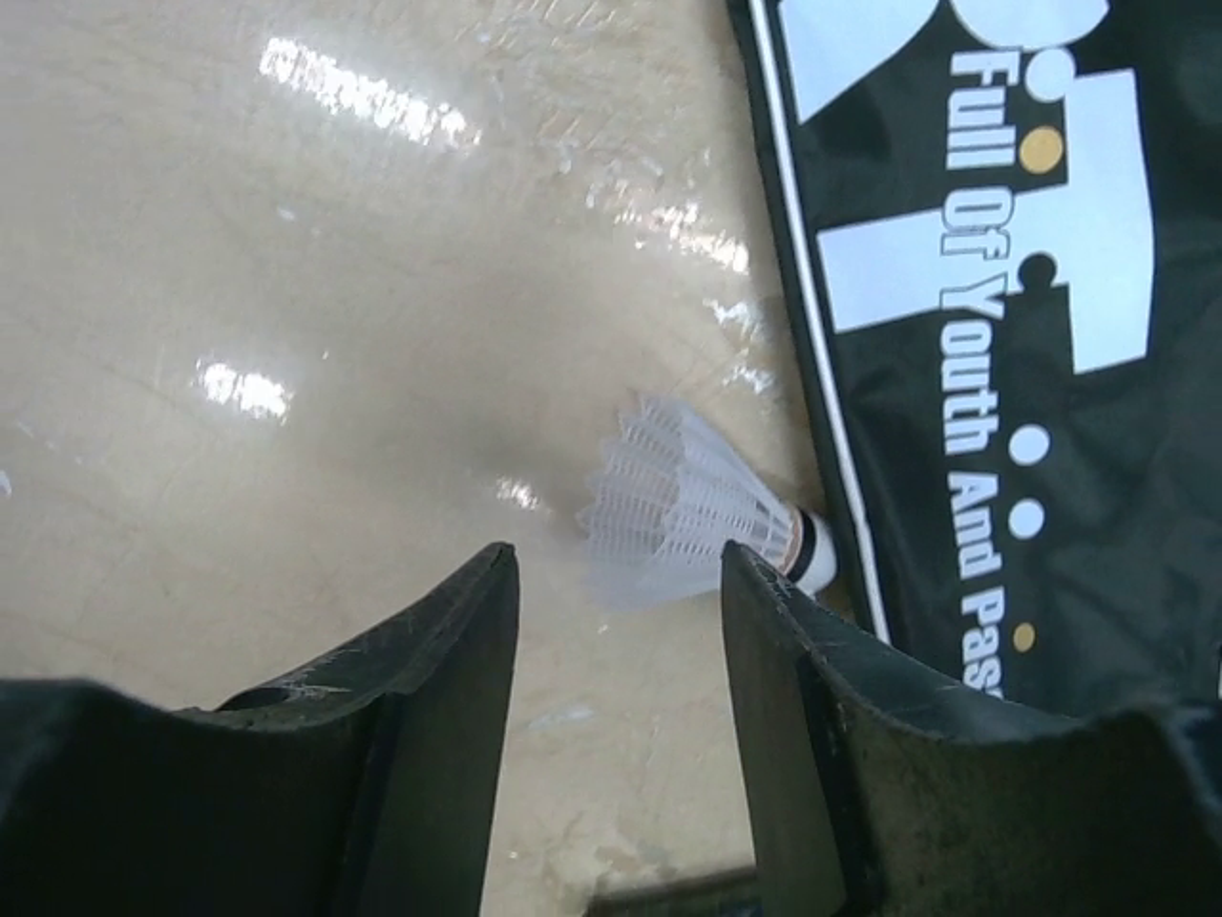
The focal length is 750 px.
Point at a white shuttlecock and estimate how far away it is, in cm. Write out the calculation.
Position in the image: (673, 476)
Opposite edges: (699, 417), (710, 589)
Size in pixels = √((710 − 699)² + (589 − 417)²) = 172 px
Real size ≈ 5.5 cm
Distance = focal length × real size ÷ size in pixels = 750 × 5.5 ÷ 172 = 24.0 cm
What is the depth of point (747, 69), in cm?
19.9
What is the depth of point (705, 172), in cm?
22.4
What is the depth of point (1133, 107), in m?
0.211
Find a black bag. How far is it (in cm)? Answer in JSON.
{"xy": [995, 170], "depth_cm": 21.1}
